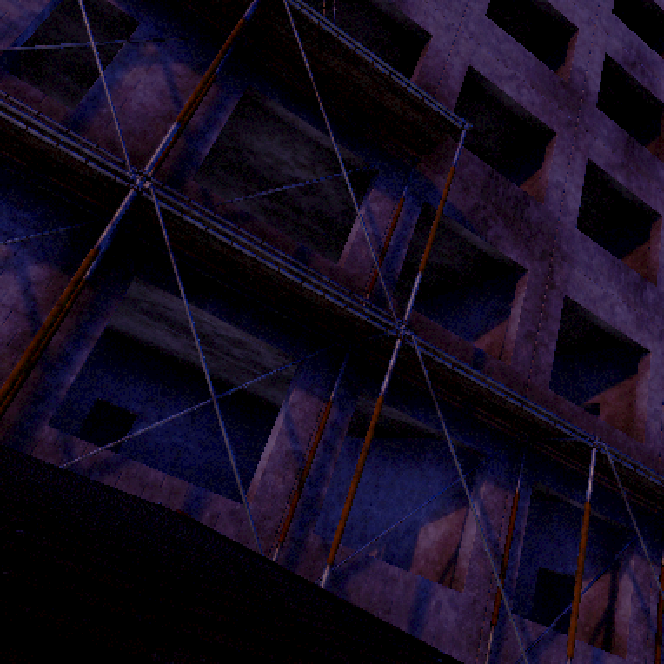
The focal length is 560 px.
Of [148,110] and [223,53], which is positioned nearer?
[223,53]

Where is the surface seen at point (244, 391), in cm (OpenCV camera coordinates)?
(-238, 155, 1575)

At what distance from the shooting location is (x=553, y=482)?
11.1 meters

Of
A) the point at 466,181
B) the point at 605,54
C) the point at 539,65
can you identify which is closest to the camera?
the point at 466,181

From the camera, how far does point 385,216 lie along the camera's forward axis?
10.2m

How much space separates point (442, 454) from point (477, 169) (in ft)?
20.2

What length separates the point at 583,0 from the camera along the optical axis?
1465 centimetres

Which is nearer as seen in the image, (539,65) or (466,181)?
(466,181)

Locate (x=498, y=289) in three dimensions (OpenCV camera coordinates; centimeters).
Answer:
(397, -105, 1315)

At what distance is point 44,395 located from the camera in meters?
7.37

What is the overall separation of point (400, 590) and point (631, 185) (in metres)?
11.4

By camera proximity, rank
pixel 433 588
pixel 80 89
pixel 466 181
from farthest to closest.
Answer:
pixel 80 89, pixel 466 181, pixel 433 588

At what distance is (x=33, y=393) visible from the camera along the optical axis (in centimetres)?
732

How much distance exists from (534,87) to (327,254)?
22.6 ft

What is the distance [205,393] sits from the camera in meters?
16.4

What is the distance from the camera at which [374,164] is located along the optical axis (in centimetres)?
1031

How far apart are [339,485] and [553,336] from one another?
23.2ft

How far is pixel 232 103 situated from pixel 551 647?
10.9 m

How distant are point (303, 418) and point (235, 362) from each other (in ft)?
14.4

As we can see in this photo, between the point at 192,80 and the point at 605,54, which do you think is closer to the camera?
the point at 192,80

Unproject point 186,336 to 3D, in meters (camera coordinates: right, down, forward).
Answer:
(-3.13, 0.03, 12.31)

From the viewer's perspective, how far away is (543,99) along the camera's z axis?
512 inches

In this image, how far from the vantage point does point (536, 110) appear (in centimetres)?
1281
